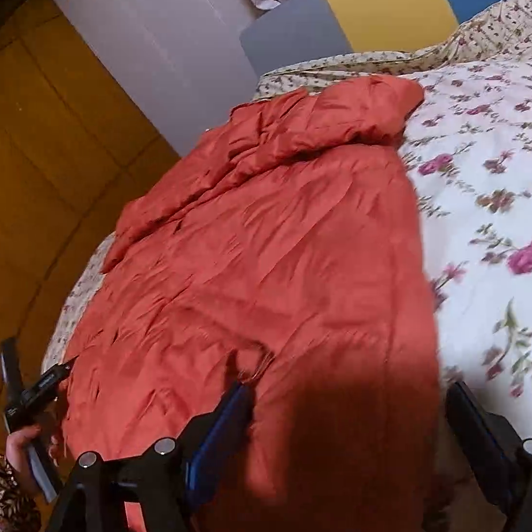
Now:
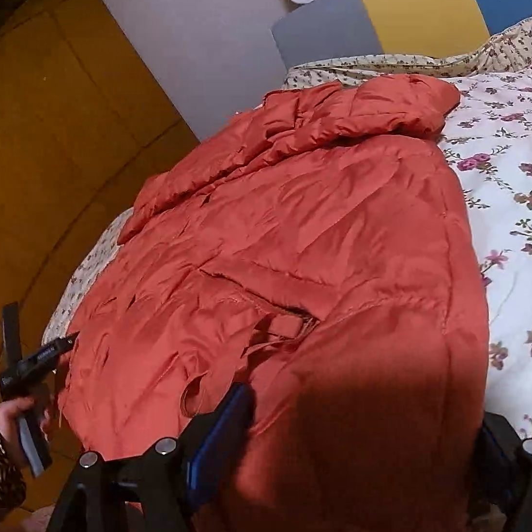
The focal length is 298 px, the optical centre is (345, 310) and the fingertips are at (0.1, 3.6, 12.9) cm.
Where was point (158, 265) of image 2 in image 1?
[137, 297]
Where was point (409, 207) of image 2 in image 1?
[359, 228]
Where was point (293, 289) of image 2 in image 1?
[254, 320]
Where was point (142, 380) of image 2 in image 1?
[128, 416]
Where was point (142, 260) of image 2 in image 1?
[124, 292]
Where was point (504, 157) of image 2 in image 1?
[467, 155]
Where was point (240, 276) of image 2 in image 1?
[208, 308]
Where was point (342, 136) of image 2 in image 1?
[299, 152]
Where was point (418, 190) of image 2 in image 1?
[369, 209]
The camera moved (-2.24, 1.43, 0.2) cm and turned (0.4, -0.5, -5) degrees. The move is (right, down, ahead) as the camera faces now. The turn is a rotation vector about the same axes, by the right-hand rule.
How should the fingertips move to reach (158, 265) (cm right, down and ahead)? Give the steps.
Match in image 1: (137, 297)
Lens distortion: too large to triangulate
Depth by eye ≈ 21.8 cm
Right of the camera ≈ -16.2 cm
Down from the camera ≈ -3.9 cm
From the fingertips = (right, down, depth) - fingertips = (-16.2, -3.9, 21.8) - (0.1, 3.6, 12.9) = (-16.3, -7.5, 8.9) cm
Is that point where the fingertips would close? no
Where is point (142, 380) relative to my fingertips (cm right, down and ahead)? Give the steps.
Match in image 1: (128, 416)
Lens distortion: too large to triangulate
Depth by eye ≈ 13.9 cm
Right of the camera ≈ -11.7 cm
Down from the camera ≈ 4.1 cm
From the fingertips = (right, down, depth) - fingertips = (-11.7, 4.1, 13.9) - (0.1, 3.6, 12.9) = (-11.8, 0.5, 1.0) cm
Is that point where the fingertips would close? no
